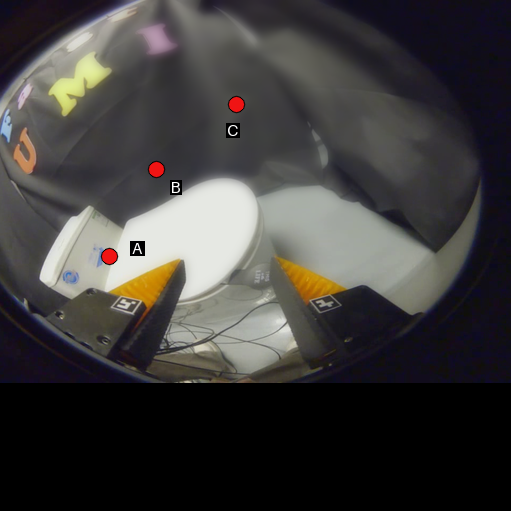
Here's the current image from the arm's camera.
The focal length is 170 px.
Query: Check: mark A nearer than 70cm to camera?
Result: yes
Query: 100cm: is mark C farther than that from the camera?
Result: no
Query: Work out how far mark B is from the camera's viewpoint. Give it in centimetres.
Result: approx. 85.7cm
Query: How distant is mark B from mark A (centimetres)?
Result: approx. 64.8cm
